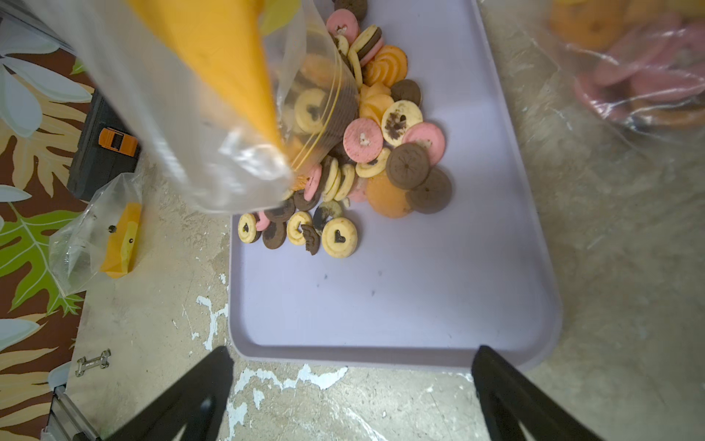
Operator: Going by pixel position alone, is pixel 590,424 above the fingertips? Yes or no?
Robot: No.
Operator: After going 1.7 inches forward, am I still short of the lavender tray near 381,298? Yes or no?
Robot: Yes.
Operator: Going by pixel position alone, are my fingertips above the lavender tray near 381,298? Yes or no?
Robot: No.
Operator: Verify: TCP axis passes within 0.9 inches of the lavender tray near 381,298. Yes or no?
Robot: No.
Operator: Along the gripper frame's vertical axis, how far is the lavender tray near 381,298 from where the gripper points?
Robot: 1.6 inches down.
